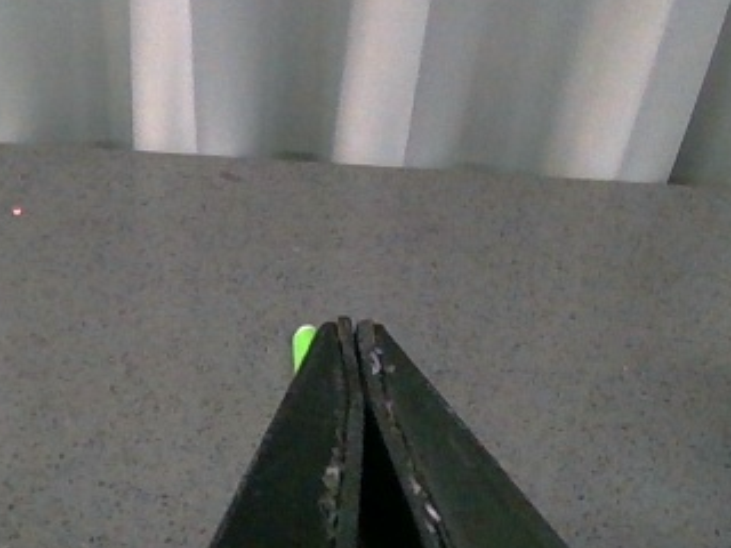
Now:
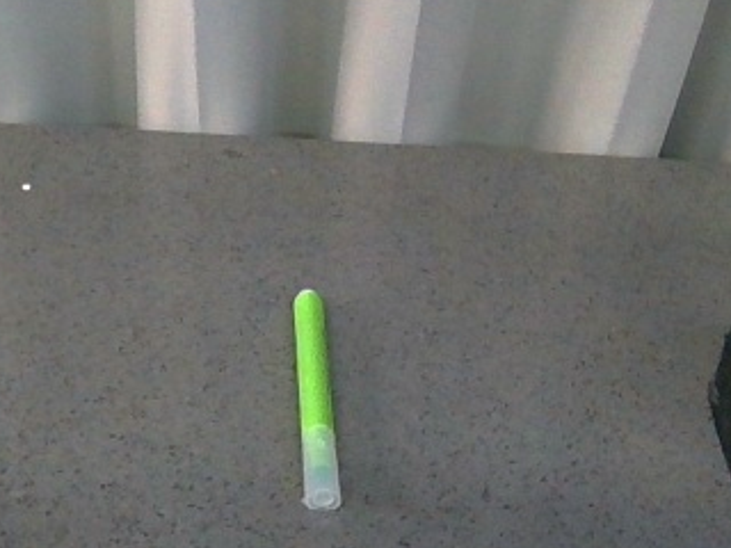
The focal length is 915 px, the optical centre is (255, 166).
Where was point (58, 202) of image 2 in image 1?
[49, 227]
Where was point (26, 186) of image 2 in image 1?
[16, 210]
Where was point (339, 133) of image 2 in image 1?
[340, 155]
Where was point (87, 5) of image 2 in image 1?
[82, 22]
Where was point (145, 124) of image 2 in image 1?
[139, 144]
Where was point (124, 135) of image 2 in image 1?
[118, 156]
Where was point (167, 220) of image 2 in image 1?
[162, 247]
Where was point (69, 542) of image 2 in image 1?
out of view
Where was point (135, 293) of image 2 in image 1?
[128, 327]
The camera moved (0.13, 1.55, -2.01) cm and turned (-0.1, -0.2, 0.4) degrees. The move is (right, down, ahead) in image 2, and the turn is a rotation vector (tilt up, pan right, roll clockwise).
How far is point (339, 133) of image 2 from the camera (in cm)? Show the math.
Same point in image 1: (340, 155)
Lens distortion: small
Corrected for the turn = (340, 155) rotated by (0.1, 0.2, -0.4) degrees = (343, 153)
Shift in y = 153 - 133 = 20 px
Pixels from centre = 153 - 166 = -13 px
Depth = (focal length × move down - pixels from centre × move ahead) / shift = (915 × 1.55 - (-13) × (-2.01)) / 20 = (1418.25 - 26.13) / 20 = 1392.12 / 20 = 69.6 cm
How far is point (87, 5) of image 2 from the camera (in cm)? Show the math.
Same point in image 1: (82, 22)
Lens distortion: small
Corrected for the turn = (82, 22) rotated by (0.1, 0.2, -0.4) degrees = (84, 22)
Shift in y = 22 - 5 = 17 px
Pixels from centre = 22 - 166 = -144 px
Depth = (focal length × move down - pixels from centre × move ahead) / shift = (915 × 1.55 - (-144) × (-2.01)) / 17 = (1418.25 - 289.44) / 17 = 1128.81 / 17 = 66.4 cm
